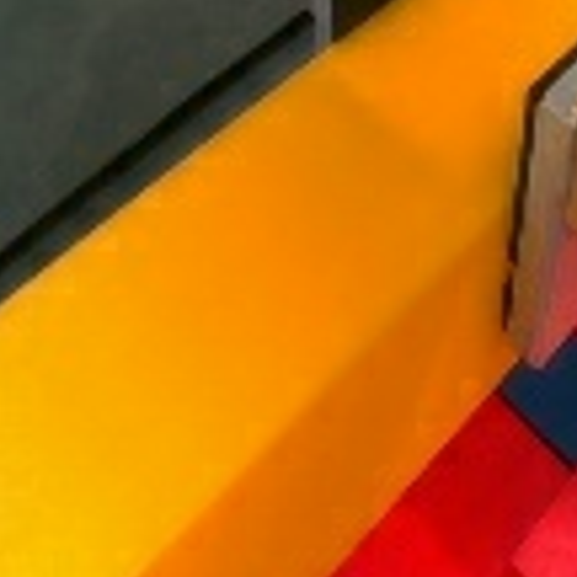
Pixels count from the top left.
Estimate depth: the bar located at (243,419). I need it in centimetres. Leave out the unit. 10
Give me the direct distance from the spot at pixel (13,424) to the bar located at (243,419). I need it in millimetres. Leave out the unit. 26
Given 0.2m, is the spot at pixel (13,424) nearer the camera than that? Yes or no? Yes.
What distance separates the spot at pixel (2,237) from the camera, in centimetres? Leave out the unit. 35
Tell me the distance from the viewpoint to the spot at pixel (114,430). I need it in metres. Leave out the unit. 0.10
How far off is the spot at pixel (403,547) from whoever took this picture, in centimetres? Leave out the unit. 23
